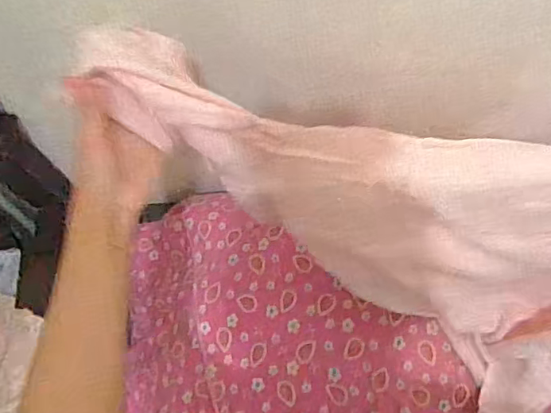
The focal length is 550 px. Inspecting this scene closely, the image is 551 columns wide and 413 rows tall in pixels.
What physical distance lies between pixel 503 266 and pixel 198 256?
0.466 meters

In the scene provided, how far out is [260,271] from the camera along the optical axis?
0.810 m

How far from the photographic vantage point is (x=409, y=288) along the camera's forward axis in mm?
634

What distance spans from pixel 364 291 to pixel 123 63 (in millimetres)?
370

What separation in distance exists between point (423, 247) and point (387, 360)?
216 mm

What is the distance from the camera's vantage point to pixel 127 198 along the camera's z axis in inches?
18.62

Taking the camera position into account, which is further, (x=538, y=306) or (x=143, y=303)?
(x=143, y=303)

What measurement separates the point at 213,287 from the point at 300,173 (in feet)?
1.177

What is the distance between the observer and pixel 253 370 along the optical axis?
74.6 cm

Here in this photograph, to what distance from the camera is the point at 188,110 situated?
0.473 metres

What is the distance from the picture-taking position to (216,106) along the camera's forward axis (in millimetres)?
481

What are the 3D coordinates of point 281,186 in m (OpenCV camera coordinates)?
(0.008, -0.020, 0.542)

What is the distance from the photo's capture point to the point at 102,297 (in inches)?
17.28

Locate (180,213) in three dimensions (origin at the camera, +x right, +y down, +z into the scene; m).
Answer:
(-0.153, 0.012, 0.937)

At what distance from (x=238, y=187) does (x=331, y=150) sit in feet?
0.354

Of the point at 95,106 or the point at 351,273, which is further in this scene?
the point at 351,273

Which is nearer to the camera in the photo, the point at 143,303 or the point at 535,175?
the point at 535,175

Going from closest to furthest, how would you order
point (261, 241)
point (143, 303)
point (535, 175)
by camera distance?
point (535, 175) < point (261, 241) < point (143, 303)

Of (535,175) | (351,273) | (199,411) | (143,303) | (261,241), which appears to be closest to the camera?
(535,175)

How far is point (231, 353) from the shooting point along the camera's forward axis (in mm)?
764

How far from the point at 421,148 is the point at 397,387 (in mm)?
369

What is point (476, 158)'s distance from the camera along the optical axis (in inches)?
19.88

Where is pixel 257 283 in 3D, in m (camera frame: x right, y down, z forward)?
(-0.024, 0.112, 0.803)
